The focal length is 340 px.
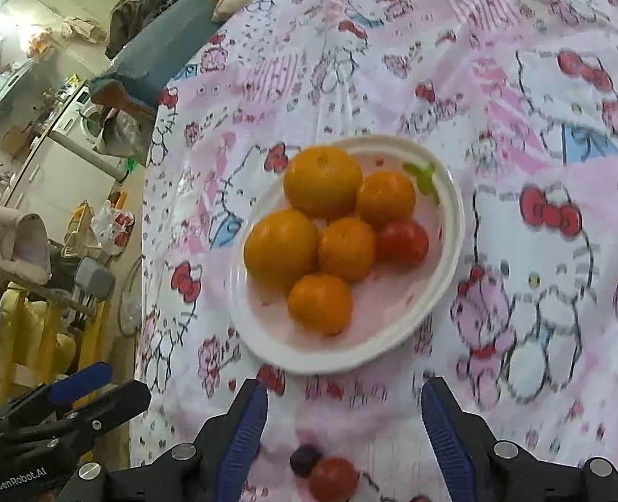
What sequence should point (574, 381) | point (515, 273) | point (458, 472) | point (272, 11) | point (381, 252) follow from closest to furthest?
point (458, 472), point (574, 381), point (515, 273), point (381, 252), point (272, 11)

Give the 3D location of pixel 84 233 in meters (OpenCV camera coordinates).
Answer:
(-1.390, -0.158, 1.775)

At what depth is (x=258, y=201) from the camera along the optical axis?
31.3cm

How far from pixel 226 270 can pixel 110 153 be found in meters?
0.716

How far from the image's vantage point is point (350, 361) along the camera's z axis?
0.191m

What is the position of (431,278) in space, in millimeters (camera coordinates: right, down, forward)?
(75, 16, 200)

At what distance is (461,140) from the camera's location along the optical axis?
0.787 ft

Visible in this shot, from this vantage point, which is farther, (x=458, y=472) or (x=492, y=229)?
(x=492, y=229)

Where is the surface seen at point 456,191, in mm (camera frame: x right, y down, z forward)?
(92, -40, 199)

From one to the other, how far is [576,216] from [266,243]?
0.210 m

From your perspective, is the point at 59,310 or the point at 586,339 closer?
the point at 586,339

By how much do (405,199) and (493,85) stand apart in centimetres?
14.1

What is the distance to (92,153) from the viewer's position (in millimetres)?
2203

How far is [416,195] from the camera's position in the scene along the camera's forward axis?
0.239 metres

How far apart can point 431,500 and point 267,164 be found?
33.5 cm

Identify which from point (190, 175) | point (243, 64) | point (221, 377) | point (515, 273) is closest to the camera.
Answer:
point (515, 273)

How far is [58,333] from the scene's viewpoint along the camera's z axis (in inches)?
57.55

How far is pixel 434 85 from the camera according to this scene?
277mm

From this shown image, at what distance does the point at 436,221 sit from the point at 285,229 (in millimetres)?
104

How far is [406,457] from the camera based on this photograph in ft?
0.539

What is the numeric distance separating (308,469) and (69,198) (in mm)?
2640

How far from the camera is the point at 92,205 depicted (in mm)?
2221

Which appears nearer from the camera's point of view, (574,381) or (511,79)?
(574,381)
